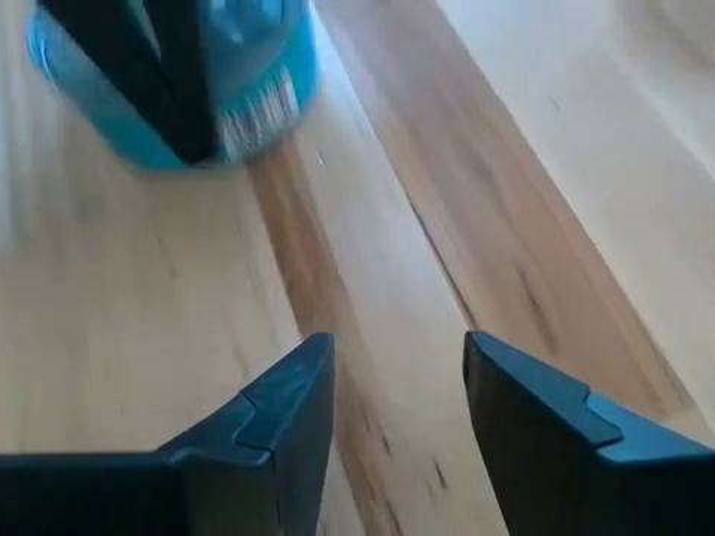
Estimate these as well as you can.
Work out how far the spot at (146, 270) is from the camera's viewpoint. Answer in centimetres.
approx. 15 cm
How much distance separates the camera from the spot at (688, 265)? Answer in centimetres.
approx. 13 cm
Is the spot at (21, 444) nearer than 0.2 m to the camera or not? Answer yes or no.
yes
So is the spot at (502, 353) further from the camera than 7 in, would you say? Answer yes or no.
no
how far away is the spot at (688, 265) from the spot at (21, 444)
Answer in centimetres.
approx. 19 cm
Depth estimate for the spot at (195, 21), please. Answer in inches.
approx. 4 in
